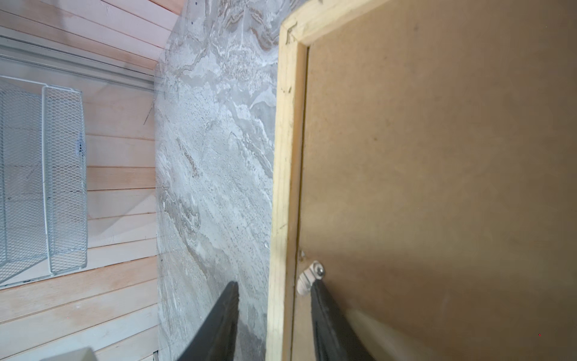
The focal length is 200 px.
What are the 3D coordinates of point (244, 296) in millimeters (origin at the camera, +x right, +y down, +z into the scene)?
(-28, 99, 180)

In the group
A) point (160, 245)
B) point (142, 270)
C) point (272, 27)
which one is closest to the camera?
point (272, 27)

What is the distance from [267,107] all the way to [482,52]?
0.372 ft

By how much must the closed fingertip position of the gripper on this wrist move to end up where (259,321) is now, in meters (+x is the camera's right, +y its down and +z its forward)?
(-0.011, 0.057, 0.066)

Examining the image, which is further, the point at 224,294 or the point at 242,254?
the point at 242,254

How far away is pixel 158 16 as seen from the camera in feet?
1.069

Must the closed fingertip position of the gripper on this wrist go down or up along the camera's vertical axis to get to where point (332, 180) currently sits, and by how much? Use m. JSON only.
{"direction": "up", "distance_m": 0.049}

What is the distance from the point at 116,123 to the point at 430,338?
66.4 centimetres

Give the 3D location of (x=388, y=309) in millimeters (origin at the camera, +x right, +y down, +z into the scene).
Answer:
(41, 45, 74)

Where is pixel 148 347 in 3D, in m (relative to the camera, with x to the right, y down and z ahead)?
(-0.371, 0.470, 0.592)

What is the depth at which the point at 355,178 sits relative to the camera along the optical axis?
8.2cm

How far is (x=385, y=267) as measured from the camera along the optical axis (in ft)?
0.242

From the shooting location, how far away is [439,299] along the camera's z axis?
0.204ft

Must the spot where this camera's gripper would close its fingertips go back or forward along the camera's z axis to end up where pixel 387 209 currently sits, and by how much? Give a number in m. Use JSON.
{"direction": "back", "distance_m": 0.021}

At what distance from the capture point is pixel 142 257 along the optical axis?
0.571 metres

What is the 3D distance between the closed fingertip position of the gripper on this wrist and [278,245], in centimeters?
2.2

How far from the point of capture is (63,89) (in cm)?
36.6

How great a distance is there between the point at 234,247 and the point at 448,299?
0.531ft

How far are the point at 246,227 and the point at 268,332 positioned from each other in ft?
0.245

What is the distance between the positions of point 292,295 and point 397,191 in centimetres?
7.5

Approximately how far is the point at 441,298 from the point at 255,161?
5.04 inches

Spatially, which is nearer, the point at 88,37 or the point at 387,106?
the point at 387,106

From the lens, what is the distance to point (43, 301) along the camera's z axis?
45.7cm

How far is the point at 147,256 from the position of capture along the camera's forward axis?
0.578 m

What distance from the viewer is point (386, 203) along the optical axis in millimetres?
73

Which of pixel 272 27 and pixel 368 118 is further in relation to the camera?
pixel 272 27

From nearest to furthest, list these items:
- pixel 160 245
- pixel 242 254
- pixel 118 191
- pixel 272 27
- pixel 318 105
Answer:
pixel 318 105 → pixel 272 27 → pixel 242 254 → pixel 160 245 → pixel 118 191
